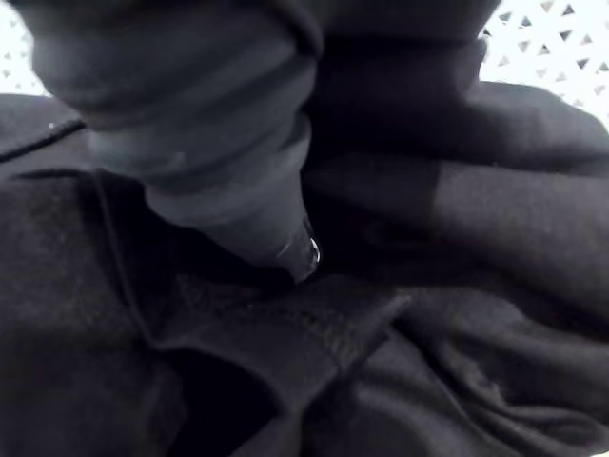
**Which is nearer in depth, the spot at (580, 242) or the spot at (23, 435)? Use a full sentence.**
Looking at the spot at (580, 242) and the spot at (23, 435), the camera sits closer to the spot at (23, 435).

**Say the depth of the spot at (468, 433). (in millimetres) Use a full sentence.**
Relative to the camera, the spot at (468, 433) sits at a depth of 89 millimetres.

**Checking: how far is the spot at (28, 309) from my camera right now? (in millimetres) Use a full sentence.**
The spot at (28, 309) is at a depth of 82 millimetres.

**Taking depth into account, what's the distance between the spot at (23, 435) and the spot at (167, 408)? (in millimetres) Use a full sentence.**
The segment joining the spot at (23, 435) and the spot at (167, 408) has a length of 32 millimetres.

